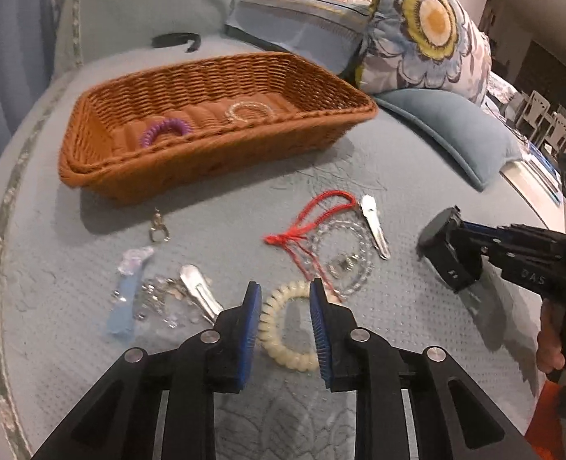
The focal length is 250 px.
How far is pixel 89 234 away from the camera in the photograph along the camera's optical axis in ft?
0.524

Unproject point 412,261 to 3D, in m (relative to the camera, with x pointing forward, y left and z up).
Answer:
(0.187, -0.106, -0.026)

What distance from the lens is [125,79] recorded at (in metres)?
0.210

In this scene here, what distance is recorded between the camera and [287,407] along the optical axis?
11.5 cm

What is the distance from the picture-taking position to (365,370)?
6.3cm

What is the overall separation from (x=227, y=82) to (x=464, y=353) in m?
0.383

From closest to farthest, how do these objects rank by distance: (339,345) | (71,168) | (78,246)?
(339,345), (71,168), (78,246)

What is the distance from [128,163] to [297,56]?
27.8 centimetres

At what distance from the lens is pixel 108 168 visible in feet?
0.399

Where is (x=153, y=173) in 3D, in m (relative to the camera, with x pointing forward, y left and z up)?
(0.156, 0.089, 0.039)

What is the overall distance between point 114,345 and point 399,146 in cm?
38.4

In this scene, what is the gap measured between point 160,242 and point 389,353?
0.524 feet

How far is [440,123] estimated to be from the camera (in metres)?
0.351

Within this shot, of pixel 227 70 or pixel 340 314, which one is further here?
pixel 227 70

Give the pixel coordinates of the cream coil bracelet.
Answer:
(289, 334)

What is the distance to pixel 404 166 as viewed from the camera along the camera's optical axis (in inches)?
10.97

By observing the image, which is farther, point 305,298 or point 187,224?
point 187,224

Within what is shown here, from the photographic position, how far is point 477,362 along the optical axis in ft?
0.447
